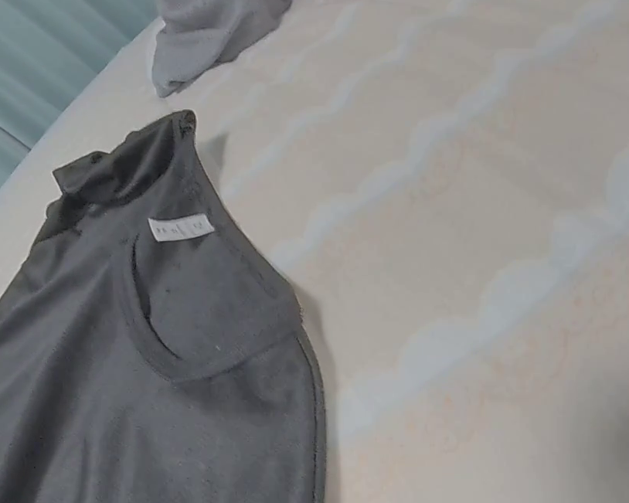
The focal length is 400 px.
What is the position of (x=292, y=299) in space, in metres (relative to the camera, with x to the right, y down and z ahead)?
(-0.007, 0.017, 0.142)

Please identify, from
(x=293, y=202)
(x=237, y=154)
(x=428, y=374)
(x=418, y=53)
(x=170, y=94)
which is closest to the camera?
(x=428, y=374)

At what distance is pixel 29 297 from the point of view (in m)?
0.278

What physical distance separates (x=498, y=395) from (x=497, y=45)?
168mm

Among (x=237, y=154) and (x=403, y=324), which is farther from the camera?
(x=237, y=154)

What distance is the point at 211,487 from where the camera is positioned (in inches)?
4.33

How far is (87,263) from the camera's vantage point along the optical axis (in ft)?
0.852

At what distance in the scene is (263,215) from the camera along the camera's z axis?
7.67 inches

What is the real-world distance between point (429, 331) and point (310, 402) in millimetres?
41

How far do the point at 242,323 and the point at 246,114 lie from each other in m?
0.173

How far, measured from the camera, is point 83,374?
0.542 feet

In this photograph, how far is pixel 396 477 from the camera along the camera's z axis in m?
0.096

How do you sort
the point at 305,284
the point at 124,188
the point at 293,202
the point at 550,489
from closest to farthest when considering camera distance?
the point at 550,489 < the point at 305,284 < the point at 293,202 < the point at 124,188

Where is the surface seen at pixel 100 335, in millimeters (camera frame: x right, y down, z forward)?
(-107, 39, 180)

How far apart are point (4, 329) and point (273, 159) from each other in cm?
28.3

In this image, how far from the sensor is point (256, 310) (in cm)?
15.2

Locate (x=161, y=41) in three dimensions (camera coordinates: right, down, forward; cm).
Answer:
(-15.1, -23.7, 41.1)

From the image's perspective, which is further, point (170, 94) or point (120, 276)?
point (170, 94)

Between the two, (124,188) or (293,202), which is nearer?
(293,202)

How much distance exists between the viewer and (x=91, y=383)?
0.163m

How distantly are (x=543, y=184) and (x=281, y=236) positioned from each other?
0.336 feet

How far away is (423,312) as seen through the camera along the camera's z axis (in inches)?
4.92

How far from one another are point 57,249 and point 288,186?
242 mm
